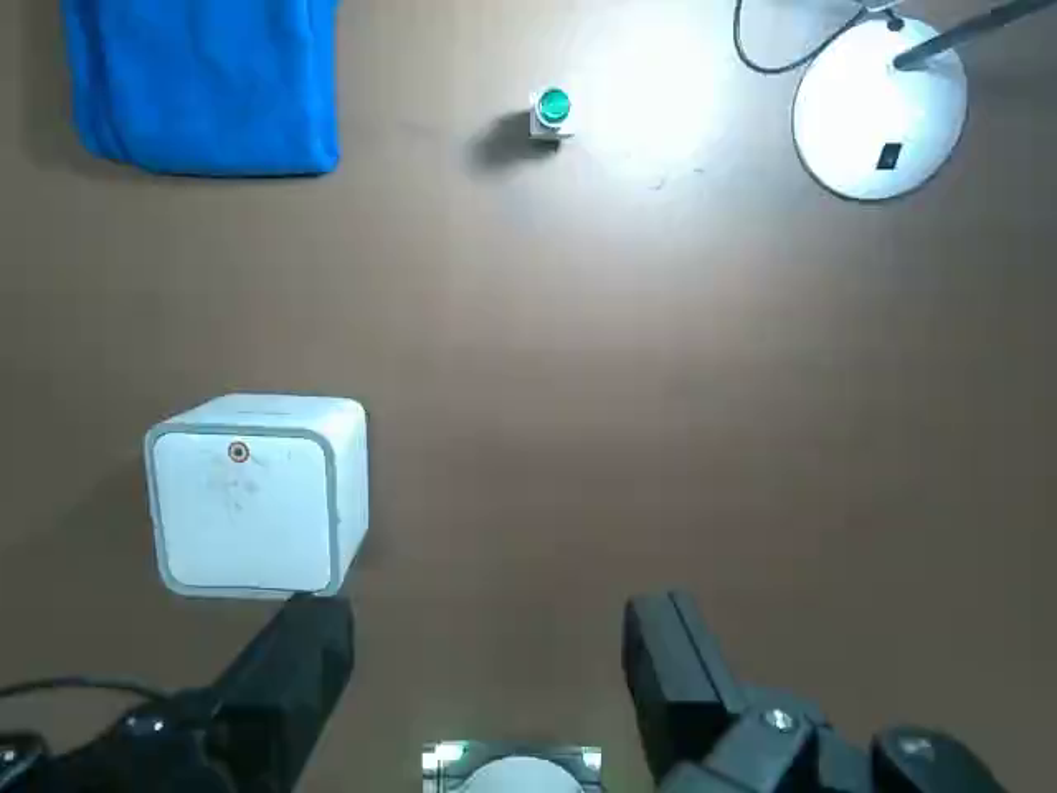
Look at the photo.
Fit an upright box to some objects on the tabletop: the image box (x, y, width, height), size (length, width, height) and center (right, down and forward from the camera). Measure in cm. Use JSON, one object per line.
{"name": "white box", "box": [144, 393, 224, 205], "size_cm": [15.0, 14.8, 12.3], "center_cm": [-21.9, 7.5, 55.7]}

